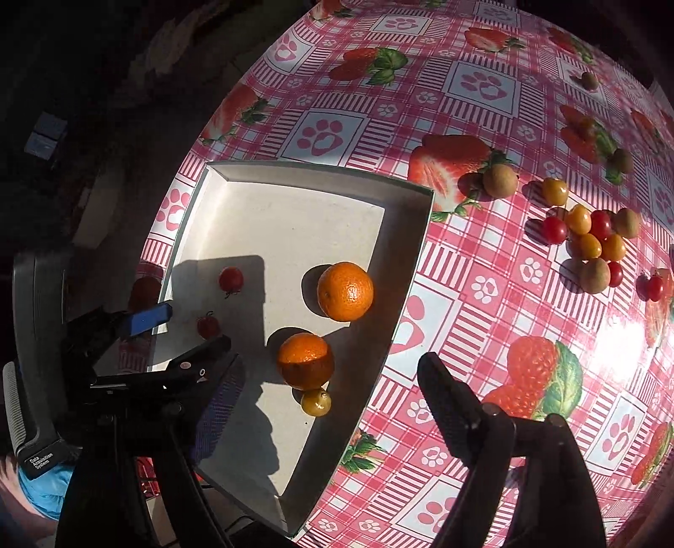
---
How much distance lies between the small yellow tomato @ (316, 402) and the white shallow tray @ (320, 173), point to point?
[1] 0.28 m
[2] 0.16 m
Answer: [2]
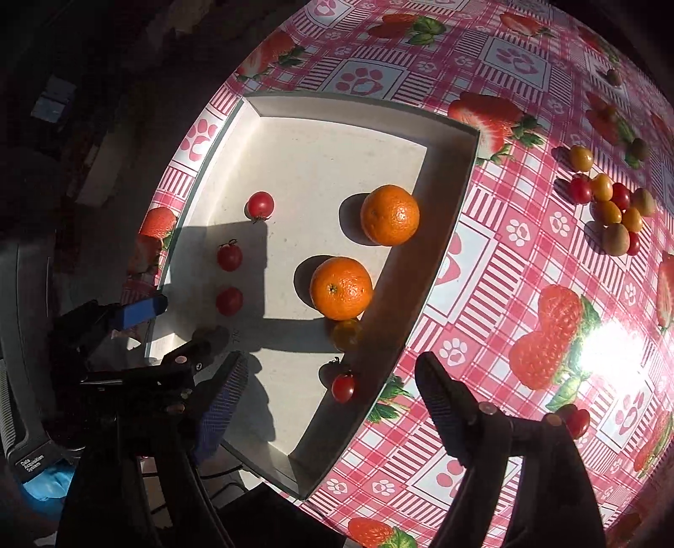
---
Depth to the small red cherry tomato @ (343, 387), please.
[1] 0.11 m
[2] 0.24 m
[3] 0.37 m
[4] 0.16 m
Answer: [4]
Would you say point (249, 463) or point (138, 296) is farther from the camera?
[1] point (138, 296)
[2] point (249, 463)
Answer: [1]
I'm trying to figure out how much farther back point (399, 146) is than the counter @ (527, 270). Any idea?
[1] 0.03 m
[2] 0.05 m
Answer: [1]
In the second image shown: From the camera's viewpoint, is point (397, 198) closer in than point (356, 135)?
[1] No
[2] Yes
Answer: [2]
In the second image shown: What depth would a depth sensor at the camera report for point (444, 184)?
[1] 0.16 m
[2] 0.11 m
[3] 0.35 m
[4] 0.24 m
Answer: [1]
